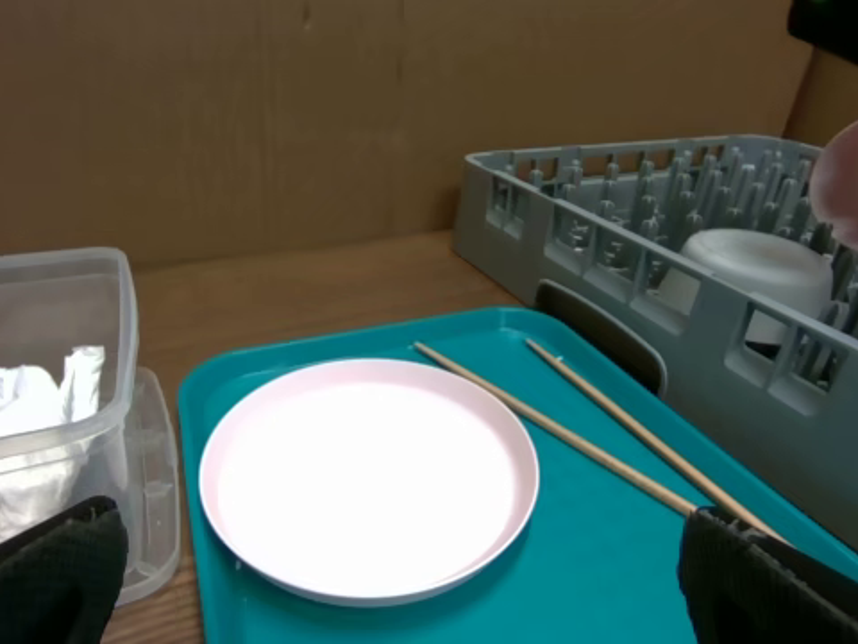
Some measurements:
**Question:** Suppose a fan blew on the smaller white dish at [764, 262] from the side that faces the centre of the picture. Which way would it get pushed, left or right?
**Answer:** Right

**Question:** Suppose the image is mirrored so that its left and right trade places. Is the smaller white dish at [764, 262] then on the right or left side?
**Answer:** Left

